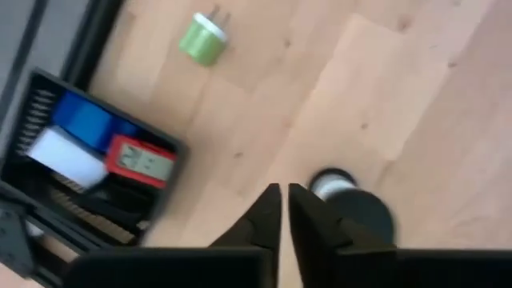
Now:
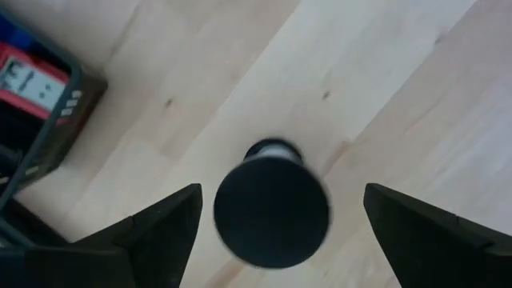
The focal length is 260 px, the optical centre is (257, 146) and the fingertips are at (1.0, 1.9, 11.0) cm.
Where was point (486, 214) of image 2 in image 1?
out of view
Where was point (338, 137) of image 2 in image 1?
[382, 157]
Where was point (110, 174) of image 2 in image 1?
[199, 218]
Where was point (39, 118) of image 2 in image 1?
[153, 186]
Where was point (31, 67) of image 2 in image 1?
[141, 149]
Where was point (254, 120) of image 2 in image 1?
[308, 156]
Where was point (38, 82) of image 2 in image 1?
[143, 158]
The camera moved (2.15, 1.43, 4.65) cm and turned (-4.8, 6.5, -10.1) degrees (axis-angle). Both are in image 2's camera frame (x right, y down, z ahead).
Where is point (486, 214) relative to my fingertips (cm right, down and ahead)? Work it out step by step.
Same point in image 1: out of view, so can't triangulate
Depth: about 18.8 cm
Right of the camera = (x - centre x) * depth / focal length = (486 - 257) * 18.8 / 260 = 16.6 cm
Down from the camera = (y - centre y) * depth / focal length = (214 - 146) * 18.8 / 260 = 4.9 cm
From the fingertips = (right, down, depth) - fingertips = (16.6, 4.9, 18.8) - (1.0, 1.9, 11.0) = (15.6, 3.0, 7.8) cm
Between the fingers? no
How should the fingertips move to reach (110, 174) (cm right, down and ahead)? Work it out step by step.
Same point in image 1: (199, 218)
Lens distortion: small
With the camera's turn undone = (199, 218) rotated by (4.8, -6.5, 10.1) degrees = (158, 183)
Disparity in x = 158 - 110 = 48 px
Pixels from centre = 158 - 257 = -99 px
Depth = (focal length * move right - pixels from centre * move ahead) / disparity = (260 * 2.15 - (-99) * 4.65) / 48 = (559 - (-460.35)) / 48 = 1019.35 / 48 = 21.2 cm
Right of the camera = (x - centre x) * depth / focal length = (110 - 257) * 21.2 / 260 = -12.0 cm
Down from the camera = (y - centre y) * depth / focal length = (174 - 146) * 21.2 / 260 = 2.3 cm
From the fingertips = (right, down, depth) - fingertips = (-12.0, 2.3, 21.2) - (1.0, 1.9, 11.0) = (-13.0, 0.4, 10.2) cm
Between the fingers? no
